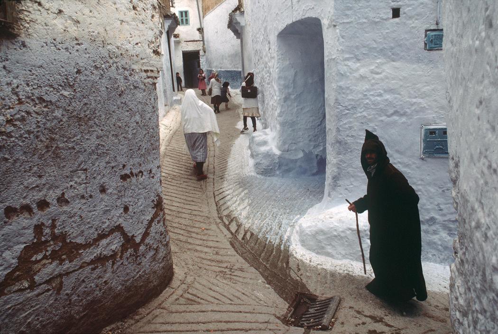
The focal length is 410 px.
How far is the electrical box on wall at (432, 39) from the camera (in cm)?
376.4
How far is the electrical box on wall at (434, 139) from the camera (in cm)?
389.5
